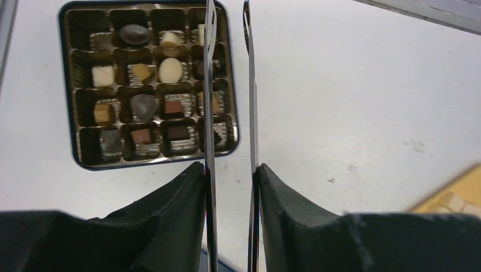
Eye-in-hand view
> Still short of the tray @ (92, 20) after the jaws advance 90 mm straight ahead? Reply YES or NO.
YES
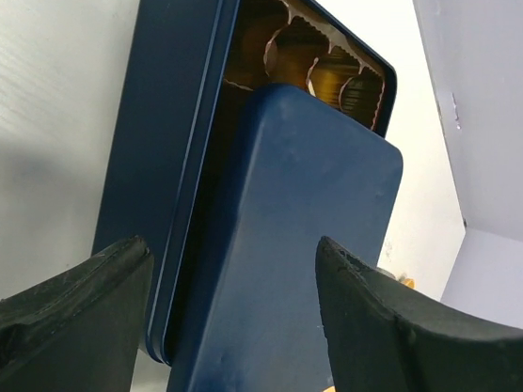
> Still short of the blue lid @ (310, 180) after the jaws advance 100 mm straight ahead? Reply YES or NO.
NO
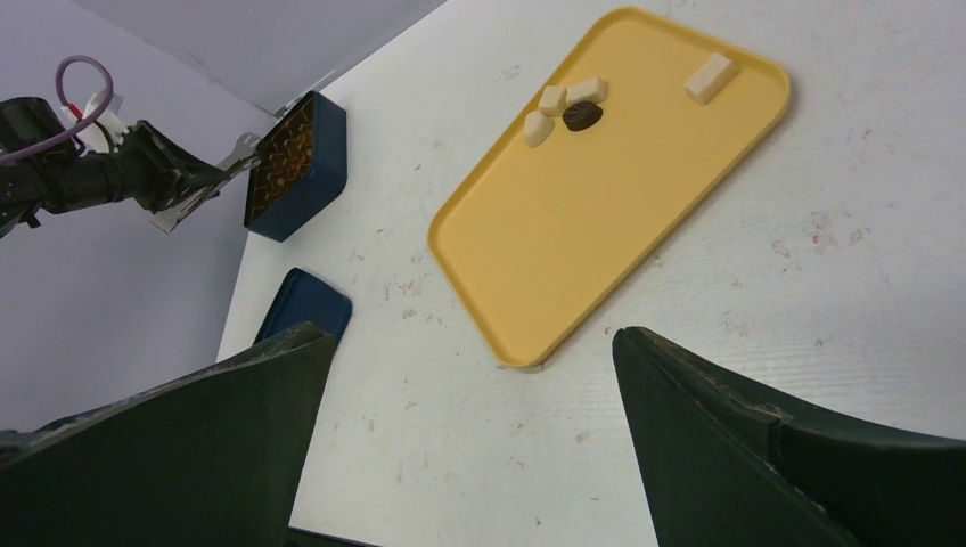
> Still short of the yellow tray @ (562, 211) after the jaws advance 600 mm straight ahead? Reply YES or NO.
NO
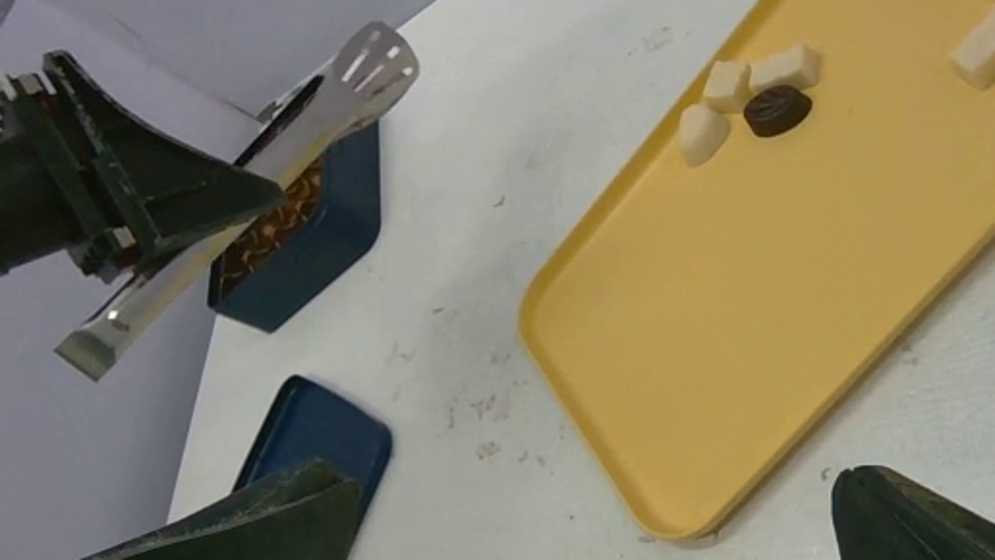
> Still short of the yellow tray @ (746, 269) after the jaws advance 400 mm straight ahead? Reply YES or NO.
NO
